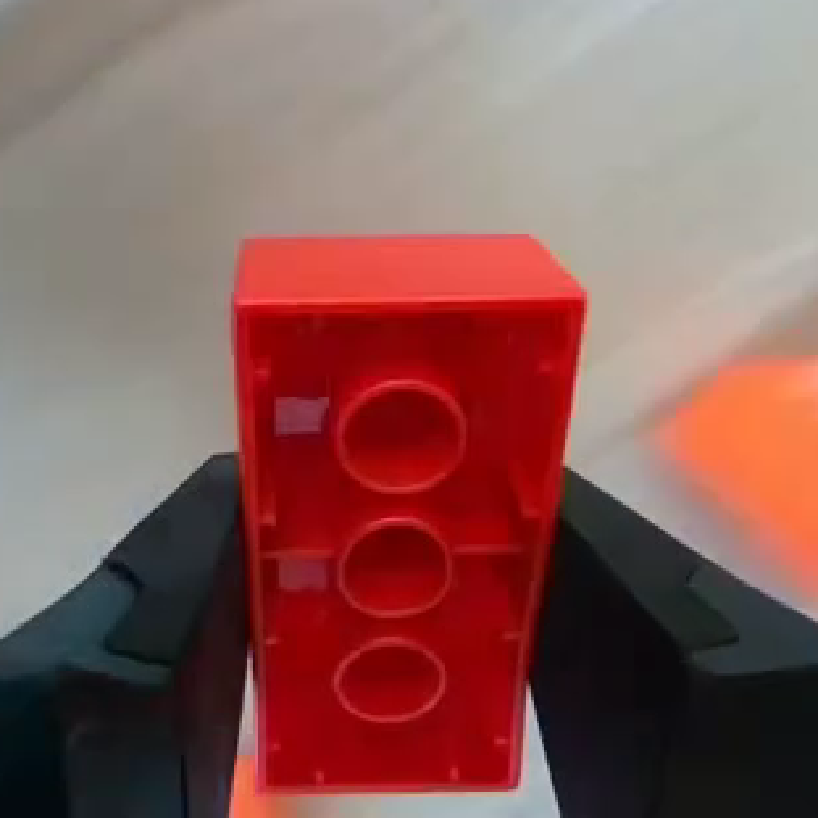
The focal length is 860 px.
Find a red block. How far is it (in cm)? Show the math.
Location: (406, 332)
Edge pixels: (245, 514), (556, 514)
Size in pixels = 556 − 245 = 311 px
Physical size ≈ 3.1 cm
Depth = focal length × physical size / size in pixels = 860 × 3.1 / 311 = 8.6 cm
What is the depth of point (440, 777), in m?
0.10
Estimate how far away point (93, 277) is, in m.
0.12
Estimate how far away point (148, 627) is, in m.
0.06
